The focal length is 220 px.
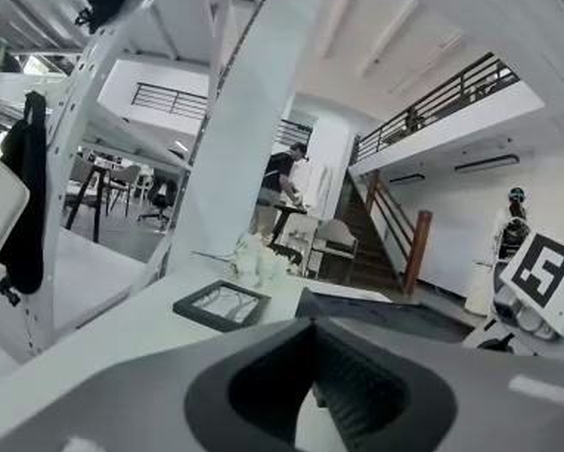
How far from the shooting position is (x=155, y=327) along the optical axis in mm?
250

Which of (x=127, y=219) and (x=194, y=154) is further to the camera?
(x=127, y=219)

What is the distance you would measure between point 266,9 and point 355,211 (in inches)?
144.57

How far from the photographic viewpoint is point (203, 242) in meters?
0.681

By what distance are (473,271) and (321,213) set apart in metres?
2.584

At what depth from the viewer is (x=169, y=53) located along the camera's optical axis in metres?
0.706

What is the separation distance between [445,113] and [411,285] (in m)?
2.845

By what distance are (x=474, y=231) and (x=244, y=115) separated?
149.37 inches

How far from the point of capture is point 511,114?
1.454m

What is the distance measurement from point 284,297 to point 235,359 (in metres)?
0.425

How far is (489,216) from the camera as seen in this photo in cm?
250.7

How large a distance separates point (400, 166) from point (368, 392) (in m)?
4.789

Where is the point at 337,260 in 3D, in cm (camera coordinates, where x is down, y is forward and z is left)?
(43.4, 265.6, -67.3)

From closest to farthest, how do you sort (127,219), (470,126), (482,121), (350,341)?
(350,341), (482,121), (470,126), (127,219)

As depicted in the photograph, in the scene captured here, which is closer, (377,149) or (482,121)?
(482,121)

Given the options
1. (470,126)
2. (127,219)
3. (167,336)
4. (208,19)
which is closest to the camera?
(167,336)

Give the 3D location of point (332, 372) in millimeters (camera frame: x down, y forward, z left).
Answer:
(62, 83, -20)

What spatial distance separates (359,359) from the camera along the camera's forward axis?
0.068 m

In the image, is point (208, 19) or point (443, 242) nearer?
point (208, 19)

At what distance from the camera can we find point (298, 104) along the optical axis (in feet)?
18.572

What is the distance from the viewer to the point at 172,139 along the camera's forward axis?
4735 mm

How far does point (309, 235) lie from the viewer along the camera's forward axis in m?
2.636

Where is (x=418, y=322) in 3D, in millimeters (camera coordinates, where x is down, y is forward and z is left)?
(144, 271, -192)
